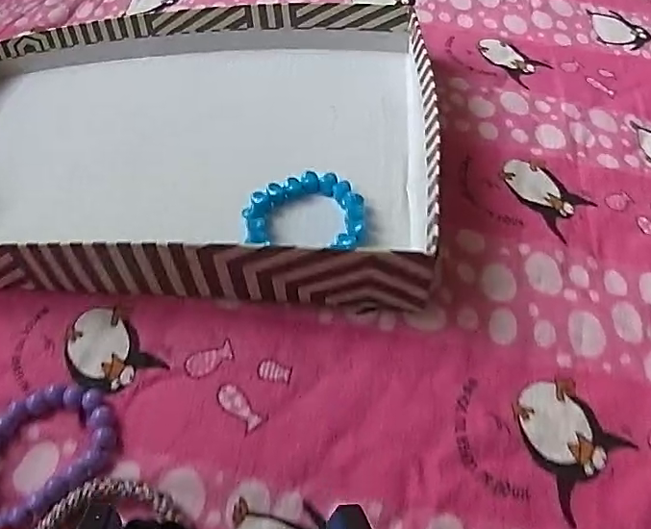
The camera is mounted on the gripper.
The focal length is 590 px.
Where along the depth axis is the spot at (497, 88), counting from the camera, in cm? 36.4
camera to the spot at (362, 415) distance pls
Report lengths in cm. 21.6
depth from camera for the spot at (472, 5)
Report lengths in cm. 43.0
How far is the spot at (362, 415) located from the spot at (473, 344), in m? 0.057
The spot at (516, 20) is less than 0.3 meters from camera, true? Nope
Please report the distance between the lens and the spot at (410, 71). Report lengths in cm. 36.7
